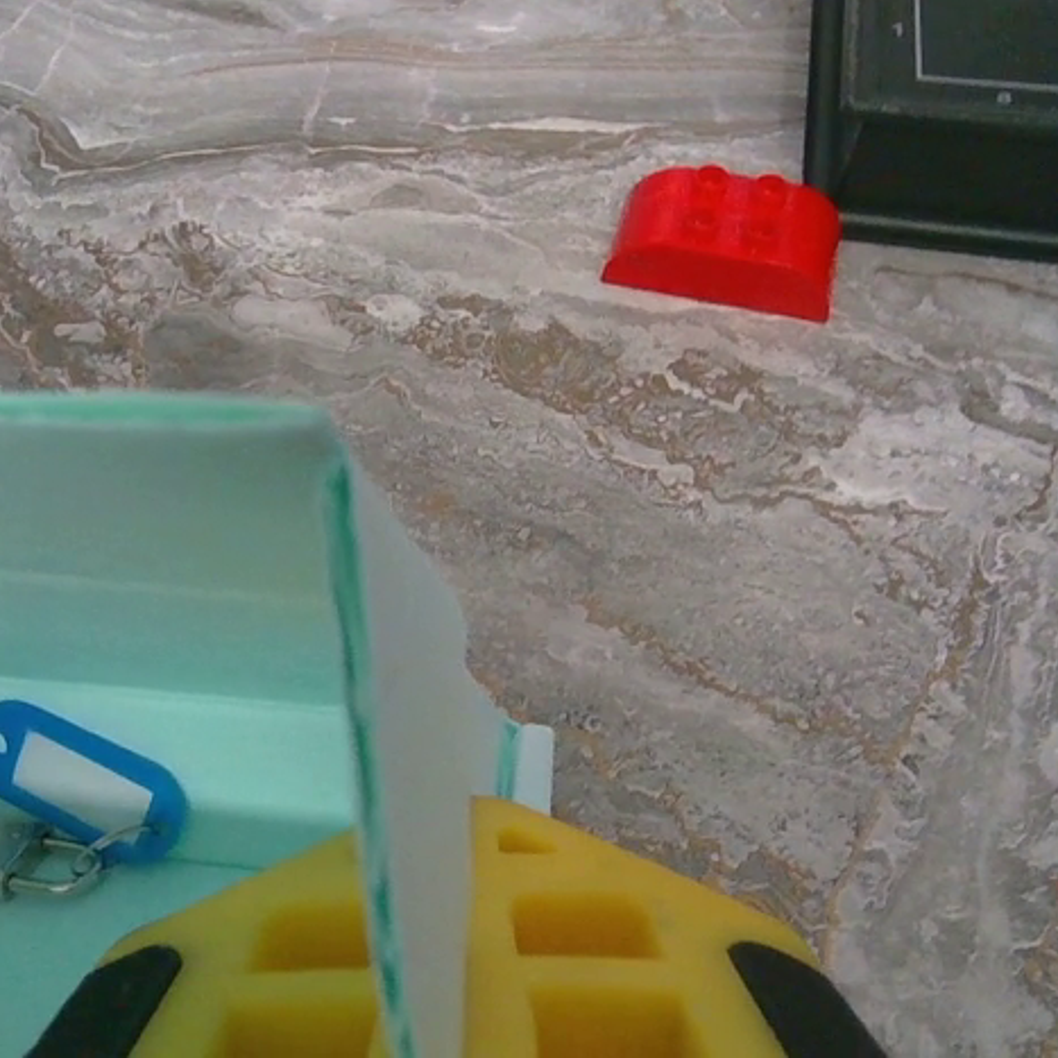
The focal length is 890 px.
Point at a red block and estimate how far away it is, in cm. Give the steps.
Pixel: (707, 232)
Edges: (624, 218), (834, 254)
Apparent size = √((834 - 624)² + (254 - 218)²) = 213 px
Physical size ≈ 5.8 cm
Depth = focal length · physical size / apparent size = 890 · 5.8 / 213 = 24.2 cm
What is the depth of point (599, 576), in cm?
21.3
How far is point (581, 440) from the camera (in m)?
0.232
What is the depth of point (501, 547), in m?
0.219
